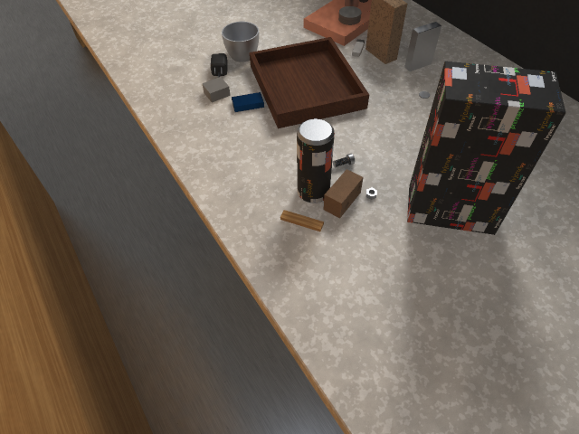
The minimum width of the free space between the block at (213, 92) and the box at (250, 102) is 20 millimeters.
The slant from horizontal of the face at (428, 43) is 90 deg.
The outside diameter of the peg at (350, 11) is 49 millimeters.
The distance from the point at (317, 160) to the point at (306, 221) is 102 millimeters.
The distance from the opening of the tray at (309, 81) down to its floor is 25 millimeters.
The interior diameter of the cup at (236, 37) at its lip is 72 millimeters.
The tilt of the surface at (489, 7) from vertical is 0 deg.
